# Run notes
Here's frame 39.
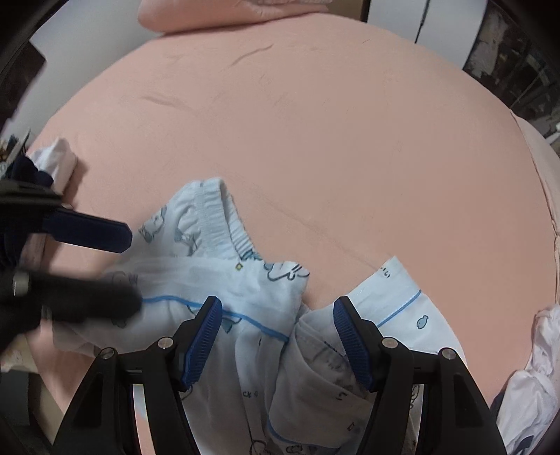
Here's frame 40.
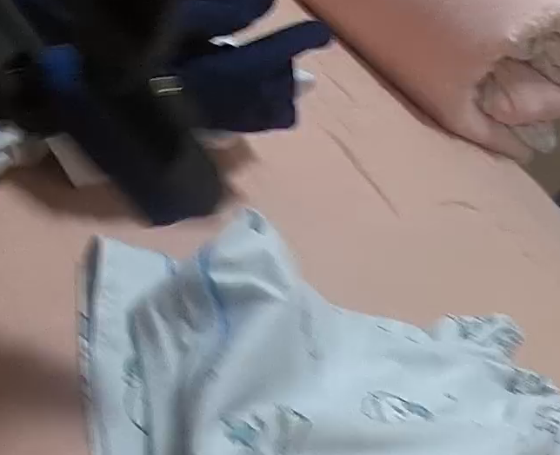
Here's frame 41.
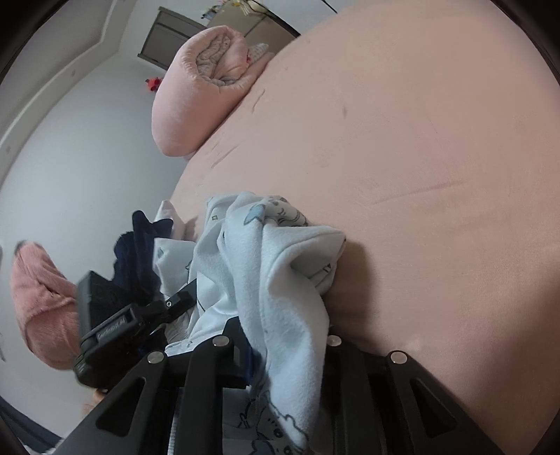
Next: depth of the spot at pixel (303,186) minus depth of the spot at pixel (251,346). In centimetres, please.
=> Approximately 9.3 centimeters.
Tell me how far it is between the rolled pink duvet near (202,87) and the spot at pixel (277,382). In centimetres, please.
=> That's roughly 81.7 centimeters.
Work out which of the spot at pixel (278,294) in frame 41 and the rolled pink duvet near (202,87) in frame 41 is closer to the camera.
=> The nearer one is the spot at pixel (278,294) in frame 41.
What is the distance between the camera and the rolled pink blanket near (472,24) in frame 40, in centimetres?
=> It's about 81.0 centimeters away.
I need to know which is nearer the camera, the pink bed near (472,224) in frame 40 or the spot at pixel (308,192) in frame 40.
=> Should be the spot at pixel (308,192) in frame 40.
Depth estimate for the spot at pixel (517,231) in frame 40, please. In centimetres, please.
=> It's roughly 72.2 centimeters from the lens.
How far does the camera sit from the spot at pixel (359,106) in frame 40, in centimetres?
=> Roughly 69.8 centimeters.
